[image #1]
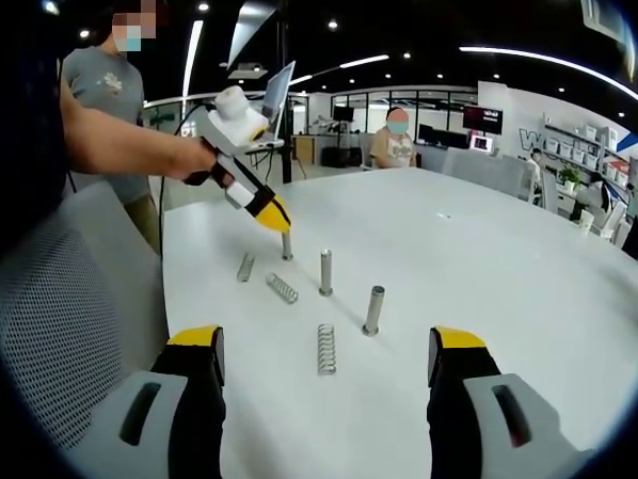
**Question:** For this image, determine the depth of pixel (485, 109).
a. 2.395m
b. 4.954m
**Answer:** a

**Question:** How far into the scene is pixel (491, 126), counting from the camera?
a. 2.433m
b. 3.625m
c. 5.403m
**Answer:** a

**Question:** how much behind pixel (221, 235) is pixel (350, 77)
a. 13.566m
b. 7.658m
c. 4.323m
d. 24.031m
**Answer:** c

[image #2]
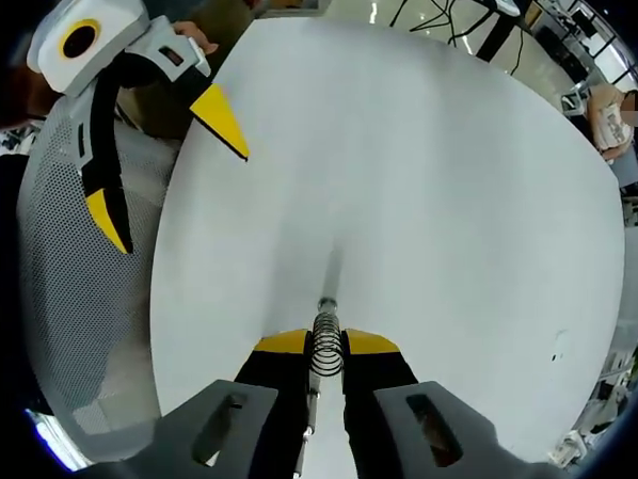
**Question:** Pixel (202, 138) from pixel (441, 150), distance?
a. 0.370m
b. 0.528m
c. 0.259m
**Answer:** c

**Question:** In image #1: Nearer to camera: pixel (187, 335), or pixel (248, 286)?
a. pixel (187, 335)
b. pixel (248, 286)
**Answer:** a

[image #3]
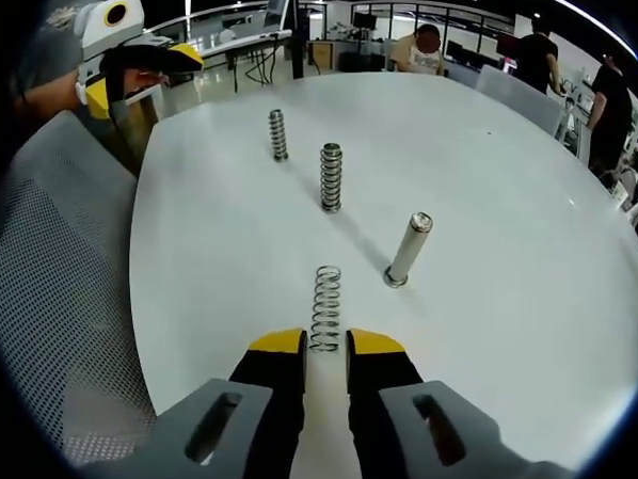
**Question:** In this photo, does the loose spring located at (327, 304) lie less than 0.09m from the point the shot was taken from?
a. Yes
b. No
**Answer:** b

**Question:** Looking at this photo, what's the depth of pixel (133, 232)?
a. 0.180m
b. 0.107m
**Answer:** a

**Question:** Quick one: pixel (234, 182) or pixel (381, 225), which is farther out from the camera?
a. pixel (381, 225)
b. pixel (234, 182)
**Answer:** b

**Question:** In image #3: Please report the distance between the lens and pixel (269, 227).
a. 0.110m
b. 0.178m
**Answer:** b

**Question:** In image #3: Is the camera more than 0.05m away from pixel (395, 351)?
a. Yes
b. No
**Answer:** a

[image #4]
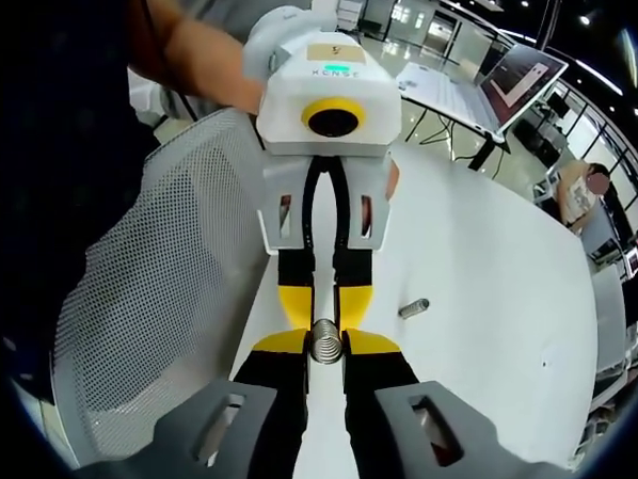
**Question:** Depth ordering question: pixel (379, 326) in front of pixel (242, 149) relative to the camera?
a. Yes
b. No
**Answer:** b

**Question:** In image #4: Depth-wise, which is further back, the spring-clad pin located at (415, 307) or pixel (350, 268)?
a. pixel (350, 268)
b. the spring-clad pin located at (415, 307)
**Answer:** b

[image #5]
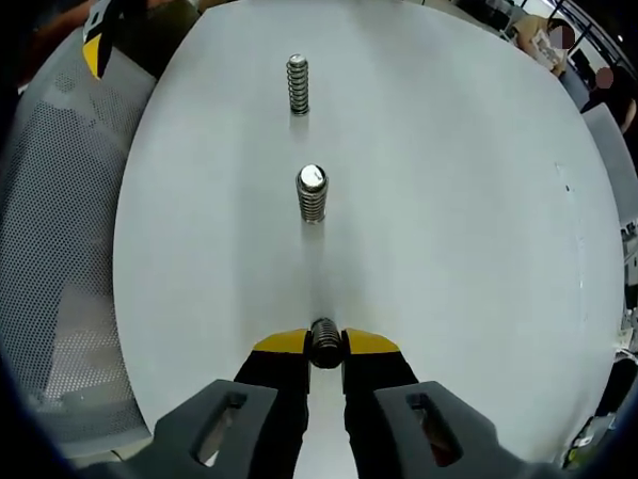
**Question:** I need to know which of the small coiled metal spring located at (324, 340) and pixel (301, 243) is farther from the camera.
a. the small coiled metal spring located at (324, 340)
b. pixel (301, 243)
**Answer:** b

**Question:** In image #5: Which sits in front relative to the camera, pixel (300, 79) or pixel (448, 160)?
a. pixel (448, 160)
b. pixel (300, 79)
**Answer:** b

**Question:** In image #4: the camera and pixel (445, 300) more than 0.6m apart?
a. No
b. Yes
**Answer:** a

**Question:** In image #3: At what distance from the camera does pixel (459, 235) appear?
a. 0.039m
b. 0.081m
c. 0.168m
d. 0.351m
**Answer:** c

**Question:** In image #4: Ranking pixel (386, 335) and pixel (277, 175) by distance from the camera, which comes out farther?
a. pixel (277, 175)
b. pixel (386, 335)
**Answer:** b

